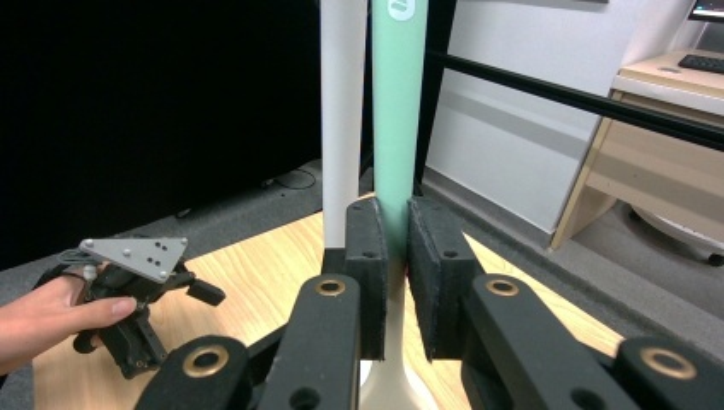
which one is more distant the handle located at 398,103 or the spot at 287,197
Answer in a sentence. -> Comparing the spot at 287,197 and the handle located at 398,103, the more distant object is the spot at 287,197.
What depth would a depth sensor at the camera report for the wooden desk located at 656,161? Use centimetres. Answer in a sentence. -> Seen from the camera, the wooden desk located at 656,161 lies at a depth of 117 cm.
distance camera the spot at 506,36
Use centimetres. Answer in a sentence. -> In camera coordinates, the spot at 506,36 has a depth of 142 cm.
